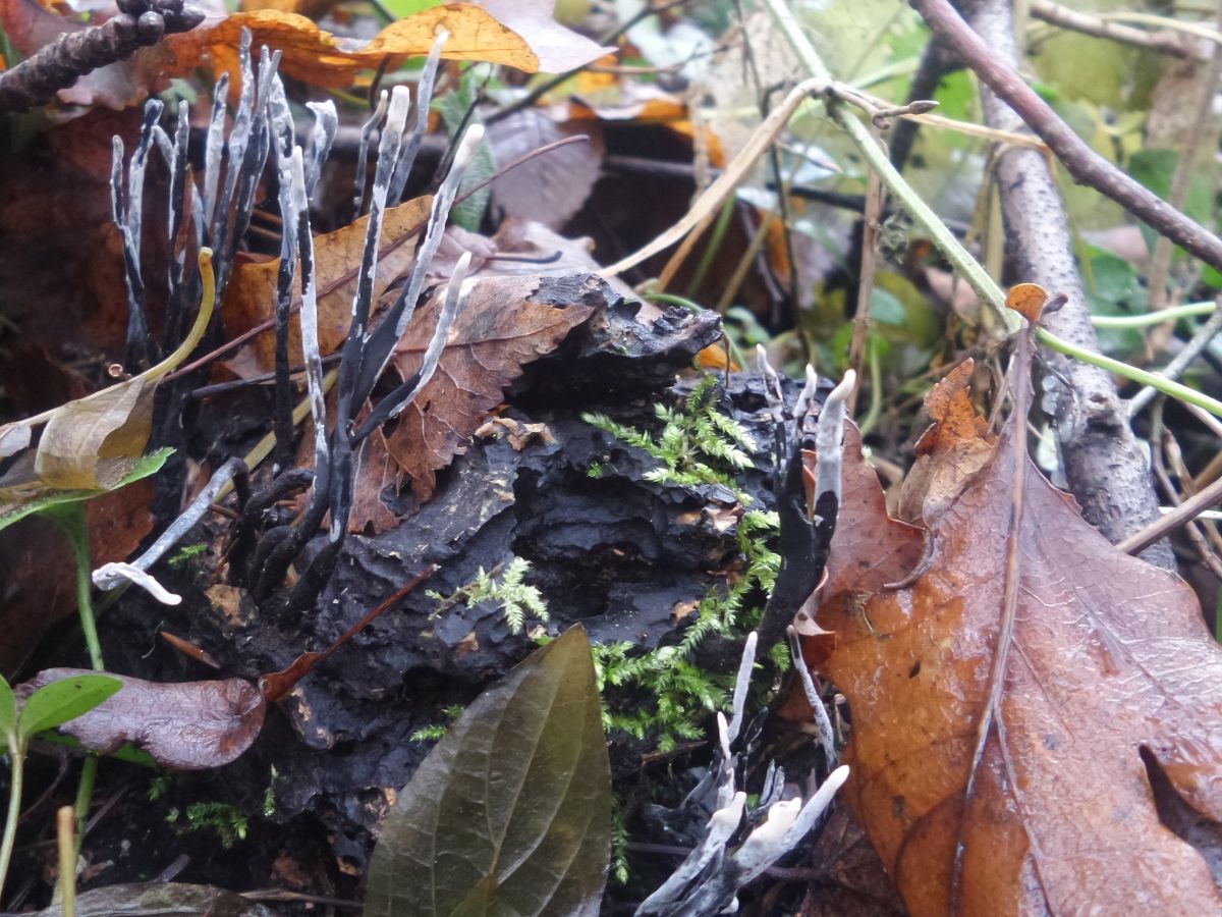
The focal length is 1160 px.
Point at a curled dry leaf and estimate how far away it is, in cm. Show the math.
Position in the image: (191, 705)
Opposite edges: (63, 732), (430, 574)
Size in the image = sqrt((430 - 63)^2 + (732 - 574)^2) = 400 px
Physical size: about 4.2 cm
Distance = focal length * physical size / size in the image = 1160 * 4.2 / 400 = 12.2 cm
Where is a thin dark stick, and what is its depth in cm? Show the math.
Position in the image: (381, 255)
Opposite edges: (161, 379), (582, 133)
Size in the image = sqrt((582 - 161)^2 + (379 - 133)^2) = 488 px
Physical size: about 6.2 cm
Distance = focal length * physical size / size in the image = 1160 * 6.2 / 488 = 14.7 cm
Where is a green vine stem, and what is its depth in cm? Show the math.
Position in the image: (90, 630)
Opposite edges: (77, 502), (79, 843)
Size in the image = sqrt((79 - 77)^2 + (843 - 502)^2) = 341 px
Physical size: about 3.8 cm
Distance = focal length * physical size / size in the image = 1160 * 3.8 / 341 = 12.9 cm
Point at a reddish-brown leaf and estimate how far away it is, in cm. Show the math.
Position in the image: (479, 362)
Opposite edges: (396, 463), (576, 276)
Size in the image = sqrt((576 - 396)^2 + (463 - 276)^2) = 260 px
Physical size: about 3.0 cm
Distance = focal length * physical size / size in the image = 1160 * 3.0 / 260 = 13.4 cm
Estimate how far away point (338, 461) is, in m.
0.119
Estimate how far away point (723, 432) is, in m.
0.141
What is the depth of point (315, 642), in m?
0.124
